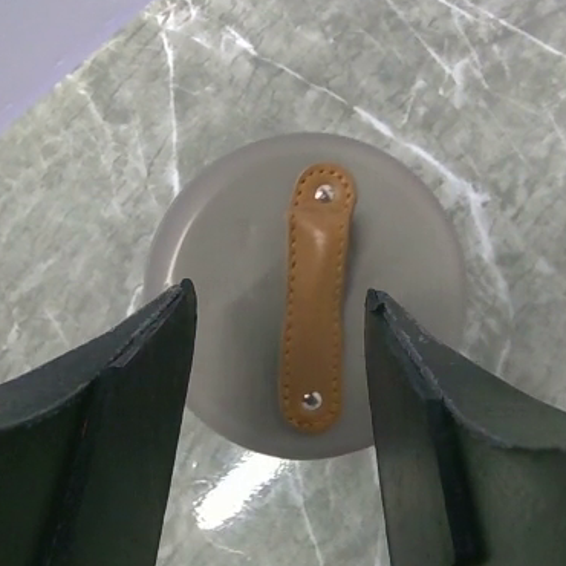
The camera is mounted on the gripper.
The brown leather strap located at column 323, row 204 sits 5 centimeters from the gripper's fingertips.
